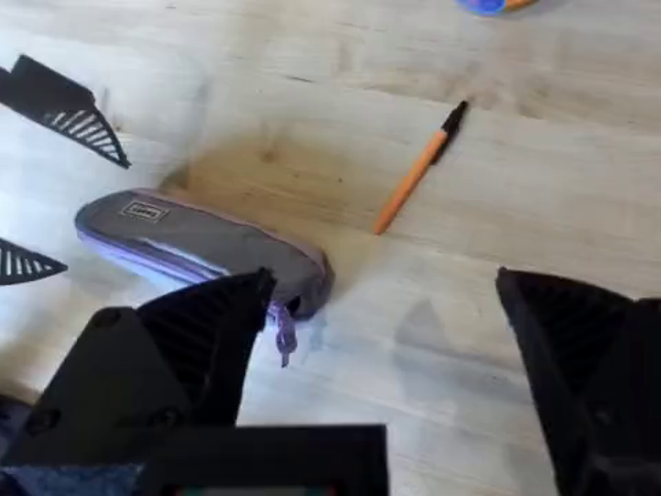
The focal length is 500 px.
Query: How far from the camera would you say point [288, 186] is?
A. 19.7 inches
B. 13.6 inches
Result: A
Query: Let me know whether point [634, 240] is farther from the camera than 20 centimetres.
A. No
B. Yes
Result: B
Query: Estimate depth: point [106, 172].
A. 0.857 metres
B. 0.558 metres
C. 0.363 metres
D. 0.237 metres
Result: B
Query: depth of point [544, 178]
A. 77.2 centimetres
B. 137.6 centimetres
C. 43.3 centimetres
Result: C
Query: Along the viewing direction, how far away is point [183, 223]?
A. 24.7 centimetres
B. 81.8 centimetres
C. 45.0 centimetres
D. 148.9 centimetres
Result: C
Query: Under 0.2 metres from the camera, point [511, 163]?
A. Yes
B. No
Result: B
